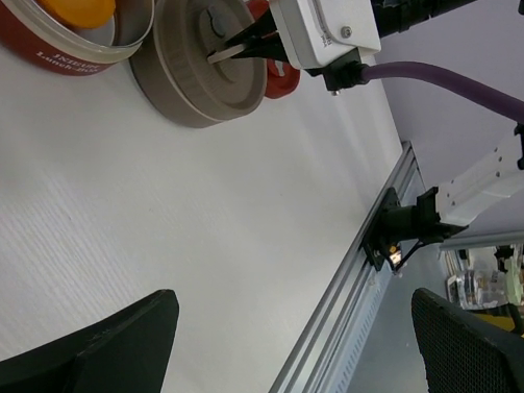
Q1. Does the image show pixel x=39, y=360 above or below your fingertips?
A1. Pixel x=39, y=360 appears below the fingertips in the image.

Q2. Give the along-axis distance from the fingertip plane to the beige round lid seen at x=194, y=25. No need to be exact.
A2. Around 27 centimeters forward.

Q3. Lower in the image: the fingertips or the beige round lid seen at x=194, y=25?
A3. The fingertips are lower in the image.

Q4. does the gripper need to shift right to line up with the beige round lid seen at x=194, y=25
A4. no

